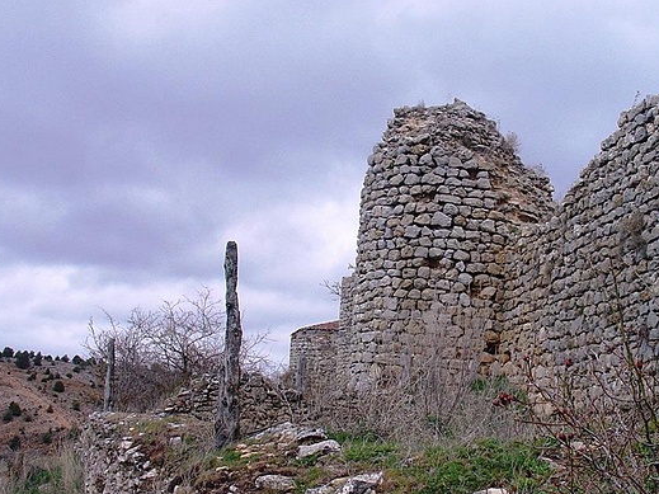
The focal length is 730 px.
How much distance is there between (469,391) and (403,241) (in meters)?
2.79

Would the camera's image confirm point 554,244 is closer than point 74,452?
Yes

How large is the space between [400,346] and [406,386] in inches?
67.7

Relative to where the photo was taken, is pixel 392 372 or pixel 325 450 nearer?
pixel 325 450

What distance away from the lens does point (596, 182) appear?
9.33 metres

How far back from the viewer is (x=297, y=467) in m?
5.79

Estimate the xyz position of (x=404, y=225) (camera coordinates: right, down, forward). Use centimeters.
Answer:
(118, -33, 1133)

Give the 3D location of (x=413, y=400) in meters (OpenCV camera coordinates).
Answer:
(0.94, 1.73, 8.06)

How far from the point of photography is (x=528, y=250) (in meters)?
11.0

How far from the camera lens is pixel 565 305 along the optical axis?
31.7ft

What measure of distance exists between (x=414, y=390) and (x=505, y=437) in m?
3.08

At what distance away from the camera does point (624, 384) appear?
2771 millimetres

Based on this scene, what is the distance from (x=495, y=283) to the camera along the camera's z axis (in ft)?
37.3

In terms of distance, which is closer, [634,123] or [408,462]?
[408,462]

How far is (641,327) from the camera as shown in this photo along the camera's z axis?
795cm

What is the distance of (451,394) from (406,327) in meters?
2.16

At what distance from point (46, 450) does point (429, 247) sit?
12.6 metres

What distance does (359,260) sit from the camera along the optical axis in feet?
38.7

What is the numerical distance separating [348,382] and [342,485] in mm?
5758

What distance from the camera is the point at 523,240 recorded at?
11.2m

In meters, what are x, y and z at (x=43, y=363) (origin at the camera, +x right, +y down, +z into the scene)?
(-18.01, 7.44, 47.49)

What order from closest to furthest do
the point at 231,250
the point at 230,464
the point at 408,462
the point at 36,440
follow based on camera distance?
the point at 408,462
the point at 230,464
the point at 231,250
the point at 36,440

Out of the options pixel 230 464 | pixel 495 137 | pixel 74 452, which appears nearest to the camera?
pixel 230 464
